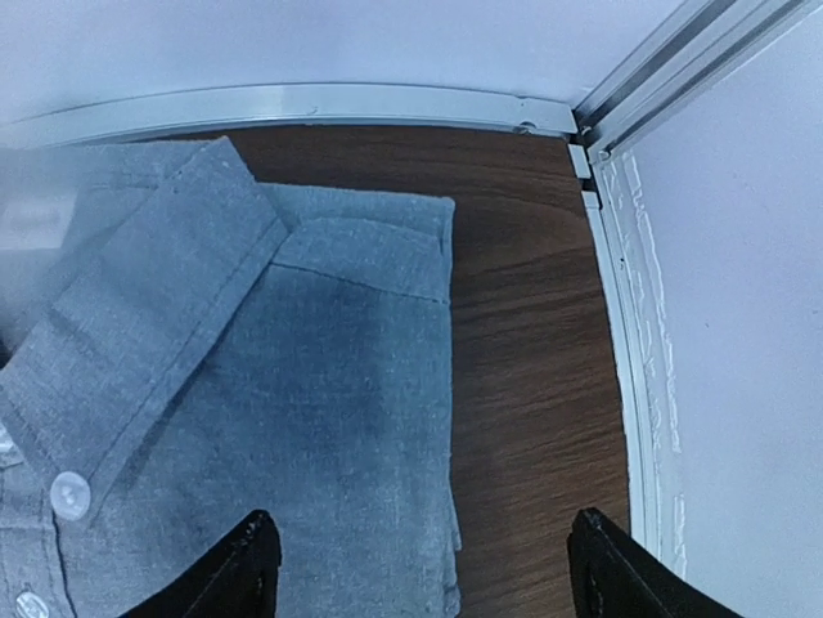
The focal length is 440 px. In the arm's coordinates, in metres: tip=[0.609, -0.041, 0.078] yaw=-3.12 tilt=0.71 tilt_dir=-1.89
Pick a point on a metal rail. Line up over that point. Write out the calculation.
Metal rail: at (297, 104)
Going straight down, the gripper lands at: (396, 512)
Error right in the image ≈ -0.039 m
Error up in the image ≈ 0.163 m
Image right, in the arm's axes = (cos(yaw), sin(yaw)) = (cos(-3.12), sin(-3.12)) = (-1.000, -0.022)
Image up, in the arm's axes = (-sin(yaw), cos(yaw)) = (0.022, -1.000)
Move = error right × image right + error up × image up = -0.039 × (-1.000, -0.022) + 0.163 × (0.022, -1.000) = (0.043, -0.162) m
Goal = tip + move = (0.609, -0.041) + (0.043, -0.162) = (0.652, -0.203) m
Length of the move = √(0.043² + (-0.162)²) = 0.168 m
Already lined up (within 0.02 m)? 0.168 ≥ 0.02, so no
